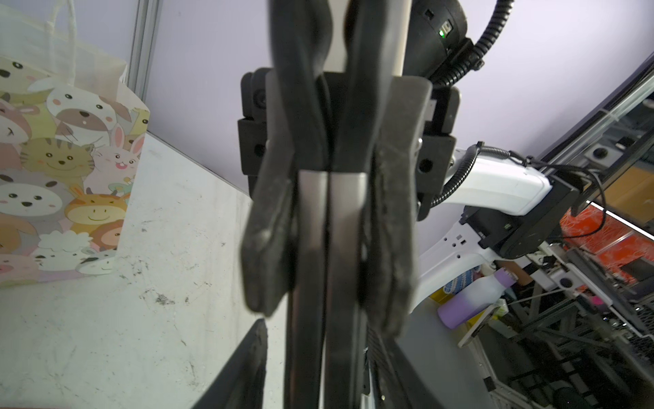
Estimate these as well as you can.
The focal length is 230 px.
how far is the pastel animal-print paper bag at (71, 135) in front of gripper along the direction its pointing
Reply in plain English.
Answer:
The remaining forward travel before the fingers are even with the pastel animal-print paper bag at (71, 135) is 0.176 meters.
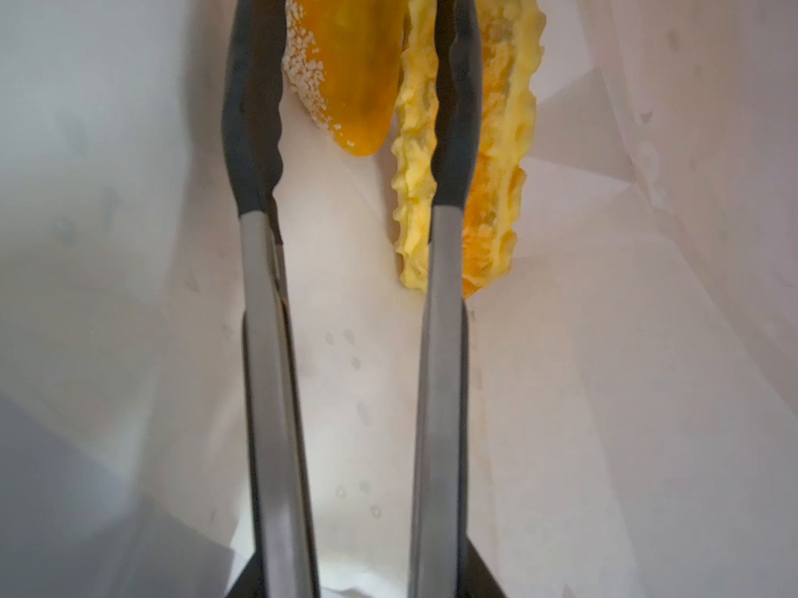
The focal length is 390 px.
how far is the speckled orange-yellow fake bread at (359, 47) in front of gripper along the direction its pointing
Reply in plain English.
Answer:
The remaining forward travel before the fingers are even with the speckled orange-yellow fake bread at (359, 47) is 0.127 meters.
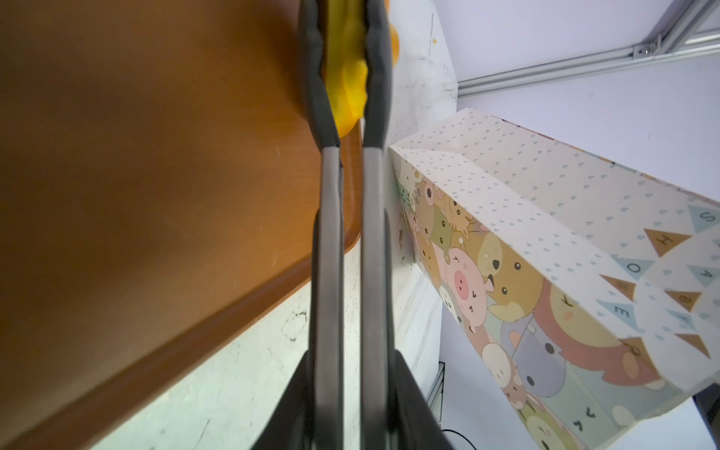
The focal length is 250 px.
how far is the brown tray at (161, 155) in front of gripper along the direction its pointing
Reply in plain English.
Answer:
The remaining forward travel before the fingers are even with the brown tray at (161, 155) is 0.043 meters.
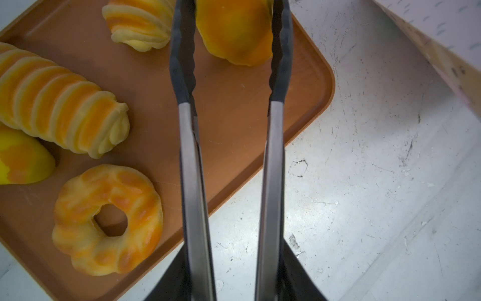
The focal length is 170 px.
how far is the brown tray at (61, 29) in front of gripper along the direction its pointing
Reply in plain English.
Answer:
The remaining forward travel before the fingers are even with the brown tray at (61, 29) is 0.156 meters.
